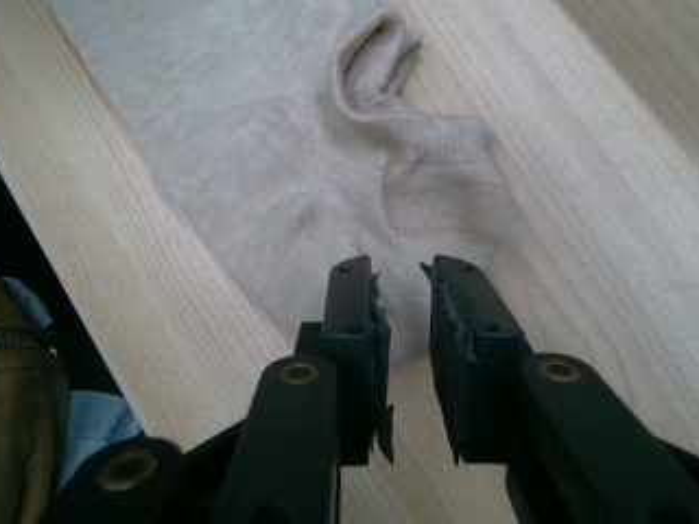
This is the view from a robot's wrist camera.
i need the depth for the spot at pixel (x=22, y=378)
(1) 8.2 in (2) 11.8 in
(1)

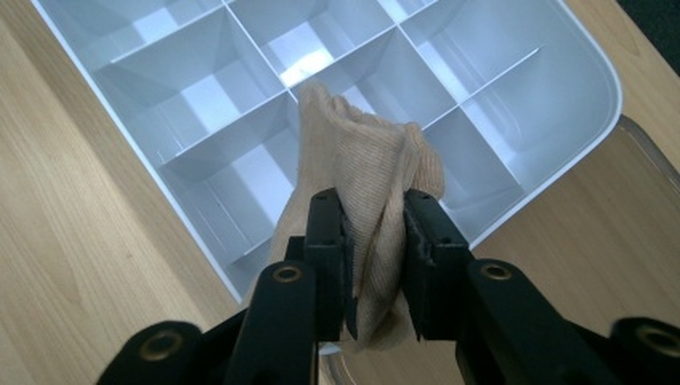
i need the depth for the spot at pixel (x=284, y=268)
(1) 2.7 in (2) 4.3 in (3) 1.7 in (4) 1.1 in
(1)

